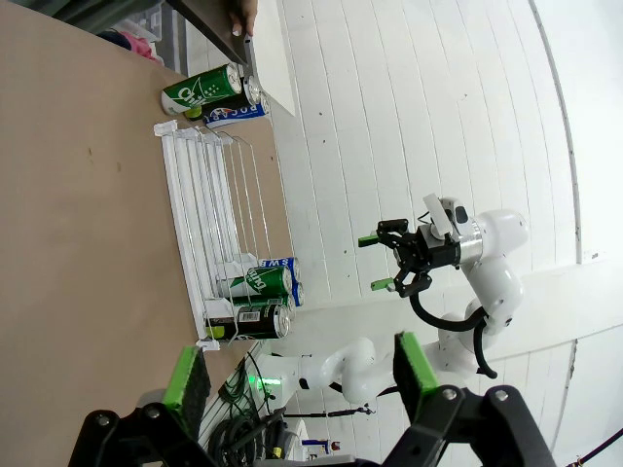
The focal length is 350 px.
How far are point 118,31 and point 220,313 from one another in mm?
1532

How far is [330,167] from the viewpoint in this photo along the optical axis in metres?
2.06

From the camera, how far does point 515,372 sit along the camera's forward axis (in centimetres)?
199.4

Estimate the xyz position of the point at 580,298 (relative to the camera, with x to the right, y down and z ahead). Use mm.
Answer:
(1798, 403, 1832)

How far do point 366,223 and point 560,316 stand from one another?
57.34 inches

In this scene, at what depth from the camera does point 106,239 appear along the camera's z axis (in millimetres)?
381

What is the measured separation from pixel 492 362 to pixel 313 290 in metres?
1.29

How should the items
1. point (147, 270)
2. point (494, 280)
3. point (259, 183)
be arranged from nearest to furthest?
point (147, 270) < point (494, 280) < point (259, 183)

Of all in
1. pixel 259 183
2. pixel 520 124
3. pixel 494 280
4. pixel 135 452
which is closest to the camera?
pixel 135 452

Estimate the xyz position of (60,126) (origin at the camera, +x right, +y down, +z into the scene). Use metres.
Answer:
(-0.278, -0.124, 0.312)

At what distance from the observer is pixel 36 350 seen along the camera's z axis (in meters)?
0.25

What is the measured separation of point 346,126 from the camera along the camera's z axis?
2.02m

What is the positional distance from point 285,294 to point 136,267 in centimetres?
27.3

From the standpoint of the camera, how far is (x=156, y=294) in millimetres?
467

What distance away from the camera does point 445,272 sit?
199.9 cm

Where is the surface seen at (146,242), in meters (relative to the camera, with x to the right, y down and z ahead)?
(-0.230, 0.007, 0.463)

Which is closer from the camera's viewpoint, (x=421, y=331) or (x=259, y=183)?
(x=259, y=183)

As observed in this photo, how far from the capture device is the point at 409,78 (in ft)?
6.25

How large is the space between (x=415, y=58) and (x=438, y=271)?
1297 mm

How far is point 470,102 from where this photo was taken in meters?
1.86

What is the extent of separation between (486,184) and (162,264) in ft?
6.31

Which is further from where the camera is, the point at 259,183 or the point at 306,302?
the point at 306,302

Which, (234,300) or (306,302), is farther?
(306,302)
